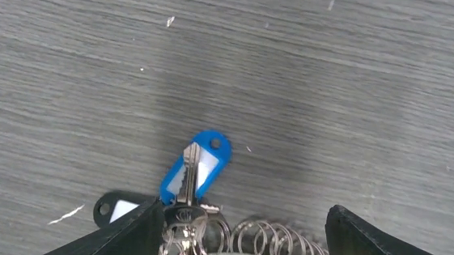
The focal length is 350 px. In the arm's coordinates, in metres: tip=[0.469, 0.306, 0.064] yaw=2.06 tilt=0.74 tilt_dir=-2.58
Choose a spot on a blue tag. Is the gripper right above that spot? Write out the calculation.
Blue tag: pixel (217, 151)
Spot straight below the gripper: (248, 193)
Gap right in the picture ≈ -0.016 m
Gap up in the picture ≈ 0.023 m
Picture right, in the arm's axes = (cos(yaw), sin(yaw)) = (cos(2.06), sin(2.06)) = (-0.470, 0.883)
Picture up, in the arm's axes = (-sin(yaw), cos(yaw)) = (-0.883, -0.470)
Move = gap right × picture right + gap up × picture up = -0.016 × (-0.470, 0.883) + 0.023 × (-0.883, -0.470) = (-0.013, -0.025) m
New position = tip + move = (0.469, 0.306) + (-0.013, -0.025) = (0.456, 0.281) m
Distance to move = √((-0.013)² + (-0.025)²) = 0.028 m
Lined up (within 0.02 m)? 0.028 ≥ 0.02, so no
